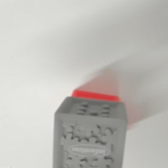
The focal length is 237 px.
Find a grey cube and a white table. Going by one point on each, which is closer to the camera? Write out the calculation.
Grey cube: at (89, 141), depth: about 18.5 cm
White table: at (12, 61), depth: about 27.1 cm
Compare the depths: 18.5 < 27.1
Closer: grey cube
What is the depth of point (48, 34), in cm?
26.3
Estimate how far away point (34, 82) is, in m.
0.279
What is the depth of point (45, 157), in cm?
30.8
